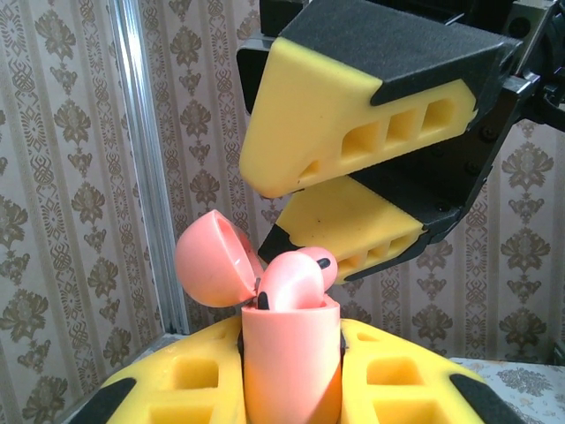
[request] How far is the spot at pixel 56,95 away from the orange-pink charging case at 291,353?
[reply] About 633 mm.
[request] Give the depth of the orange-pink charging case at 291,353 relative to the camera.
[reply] About 63 mm.
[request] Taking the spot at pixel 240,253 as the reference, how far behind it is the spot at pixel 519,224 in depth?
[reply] About 465 mm.
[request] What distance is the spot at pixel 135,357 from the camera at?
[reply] About 648 mm.
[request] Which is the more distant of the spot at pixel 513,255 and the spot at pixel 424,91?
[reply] The spot at pixel 513,255.
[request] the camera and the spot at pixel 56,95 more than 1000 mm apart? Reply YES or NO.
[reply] NO.
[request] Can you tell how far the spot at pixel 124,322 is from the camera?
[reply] About 656 mm.
